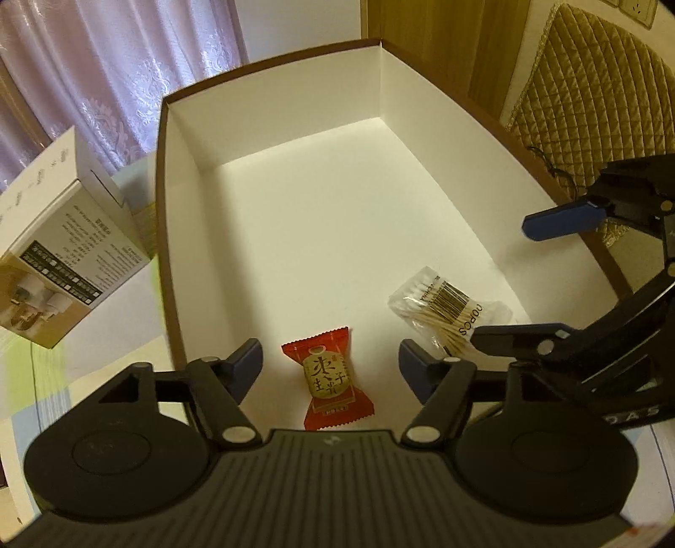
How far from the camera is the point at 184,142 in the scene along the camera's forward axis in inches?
11.77

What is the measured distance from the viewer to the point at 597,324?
8.2cm

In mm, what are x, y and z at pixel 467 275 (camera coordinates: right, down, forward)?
(123, 6, 267)

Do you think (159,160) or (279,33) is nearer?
(159,160)

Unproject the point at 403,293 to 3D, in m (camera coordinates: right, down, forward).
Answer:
(0.055, 0.019, 0.238)

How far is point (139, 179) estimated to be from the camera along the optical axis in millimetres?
362

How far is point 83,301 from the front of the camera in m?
0.255

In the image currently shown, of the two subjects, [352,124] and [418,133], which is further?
[352,124]

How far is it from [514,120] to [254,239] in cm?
74.8

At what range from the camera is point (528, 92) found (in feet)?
1.872

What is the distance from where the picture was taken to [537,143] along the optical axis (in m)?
0.629

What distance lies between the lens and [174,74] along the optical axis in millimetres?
948

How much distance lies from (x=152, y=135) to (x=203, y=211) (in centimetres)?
116.0

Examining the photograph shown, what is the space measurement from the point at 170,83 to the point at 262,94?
3.410 ft

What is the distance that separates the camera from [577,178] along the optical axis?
0.566 m

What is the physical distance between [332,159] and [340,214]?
8.1 centimetres

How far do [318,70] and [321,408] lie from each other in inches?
12.72

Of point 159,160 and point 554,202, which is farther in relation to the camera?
point 159,160

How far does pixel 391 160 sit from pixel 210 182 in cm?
21.0

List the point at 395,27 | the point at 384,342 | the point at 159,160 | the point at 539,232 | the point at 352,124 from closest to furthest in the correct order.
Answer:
the point at 539,232
the point at 159,160
the point at 384,342
the point at 352,124
the point at 395,27

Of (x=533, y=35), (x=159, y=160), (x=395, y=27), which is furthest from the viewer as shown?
(x=533, y=35)

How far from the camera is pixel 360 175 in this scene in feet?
1.084

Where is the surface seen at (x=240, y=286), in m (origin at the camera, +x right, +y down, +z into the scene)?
(-0.082, 0.016, 0.275)
